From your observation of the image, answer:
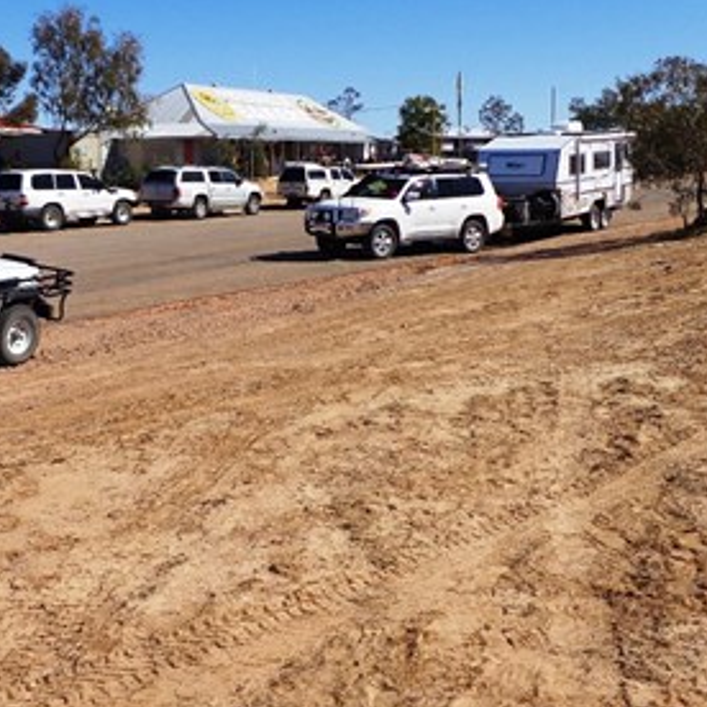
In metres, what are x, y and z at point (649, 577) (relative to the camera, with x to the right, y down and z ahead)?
(1.43, 1.07, 4.77)

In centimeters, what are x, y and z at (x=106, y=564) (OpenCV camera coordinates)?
(-131, 111, 519)

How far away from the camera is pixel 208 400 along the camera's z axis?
8524 mm

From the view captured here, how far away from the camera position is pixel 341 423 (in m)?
7.57

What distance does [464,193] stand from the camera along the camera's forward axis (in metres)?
20.8

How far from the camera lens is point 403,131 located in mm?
71605

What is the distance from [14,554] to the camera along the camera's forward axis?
17.6 ft

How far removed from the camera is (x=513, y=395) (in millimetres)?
8037

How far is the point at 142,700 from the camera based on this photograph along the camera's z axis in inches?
155

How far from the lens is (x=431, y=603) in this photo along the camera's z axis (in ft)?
15.2

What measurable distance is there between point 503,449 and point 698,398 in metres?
1.90

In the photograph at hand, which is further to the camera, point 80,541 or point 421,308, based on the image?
point 421,308

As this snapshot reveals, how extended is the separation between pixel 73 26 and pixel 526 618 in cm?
4286

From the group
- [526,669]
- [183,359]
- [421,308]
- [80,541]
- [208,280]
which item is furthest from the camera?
[208,280]

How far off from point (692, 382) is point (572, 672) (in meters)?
4.59

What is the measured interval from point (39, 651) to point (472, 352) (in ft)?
20.4

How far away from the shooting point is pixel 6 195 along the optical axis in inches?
1112

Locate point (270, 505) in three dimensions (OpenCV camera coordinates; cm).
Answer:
(-51, 92, 595)

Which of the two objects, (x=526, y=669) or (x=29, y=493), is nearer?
(x=526, y=669)

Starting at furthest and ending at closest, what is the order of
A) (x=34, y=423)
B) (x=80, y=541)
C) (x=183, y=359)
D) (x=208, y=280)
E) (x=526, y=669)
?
(x=208, y=280)
(x=183, y=359)
(x=34, y=423)
(x=80, y=541)
(x=526, y=669)

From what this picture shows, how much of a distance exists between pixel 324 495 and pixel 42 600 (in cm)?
186

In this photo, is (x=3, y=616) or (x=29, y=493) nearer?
(x=3, y=616)

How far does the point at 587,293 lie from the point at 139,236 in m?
16.3
